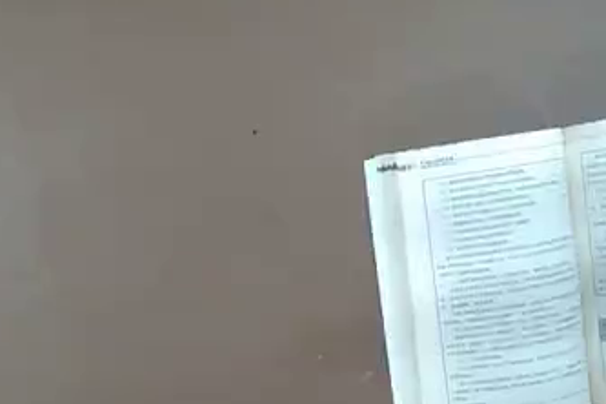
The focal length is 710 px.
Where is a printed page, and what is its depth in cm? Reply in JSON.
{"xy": [472, 219], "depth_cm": 55.1}
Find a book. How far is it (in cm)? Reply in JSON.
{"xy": [572, 270], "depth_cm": 57.2}
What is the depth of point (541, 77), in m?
0.577
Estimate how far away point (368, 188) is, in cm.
58.1
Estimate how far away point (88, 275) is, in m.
0.581
